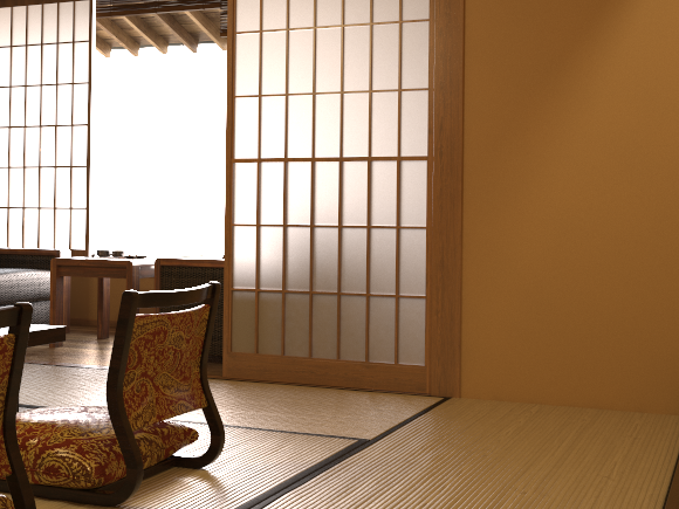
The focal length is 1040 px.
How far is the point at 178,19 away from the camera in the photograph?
8255mm

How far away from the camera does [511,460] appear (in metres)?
3.24

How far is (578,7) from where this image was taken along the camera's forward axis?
4150 millimetres

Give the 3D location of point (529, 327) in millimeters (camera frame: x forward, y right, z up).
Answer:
(4254, 767, -291)

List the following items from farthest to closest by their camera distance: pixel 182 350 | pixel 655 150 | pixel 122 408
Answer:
pixel 655 150 → pixel 182 350 → pixel 122 408

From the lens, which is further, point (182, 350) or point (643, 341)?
point (643, 341)

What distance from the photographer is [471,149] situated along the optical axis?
4.32 m

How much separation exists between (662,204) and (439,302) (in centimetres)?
97

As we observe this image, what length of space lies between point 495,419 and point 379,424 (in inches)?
17.9

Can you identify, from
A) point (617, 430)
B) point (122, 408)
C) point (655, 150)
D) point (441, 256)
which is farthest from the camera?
point (441, 256)

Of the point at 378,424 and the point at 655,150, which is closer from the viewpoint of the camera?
the point at 378,424

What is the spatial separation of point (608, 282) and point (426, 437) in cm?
108

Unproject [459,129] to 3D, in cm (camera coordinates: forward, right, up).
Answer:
(433, 50, 52)

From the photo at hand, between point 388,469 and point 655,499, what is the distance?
0.74m

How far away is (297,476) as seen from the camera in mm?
2971

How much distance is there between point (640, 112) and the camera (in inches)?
160

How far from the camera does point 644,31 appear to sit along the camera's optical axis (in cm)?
406

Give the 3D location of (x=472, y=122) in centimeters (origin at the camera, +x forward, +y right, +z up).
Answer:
(432, 55, 55)

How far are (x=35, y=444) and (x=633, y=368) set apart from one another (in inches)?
94.5

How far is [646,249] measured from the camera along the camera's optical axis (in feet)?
13.4

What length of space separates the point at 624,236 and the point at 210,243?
9815 mm

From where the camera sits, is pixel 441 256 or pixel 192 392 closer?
pixel 192 392

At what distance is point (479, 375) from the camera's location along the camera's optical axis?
4332 millimetres
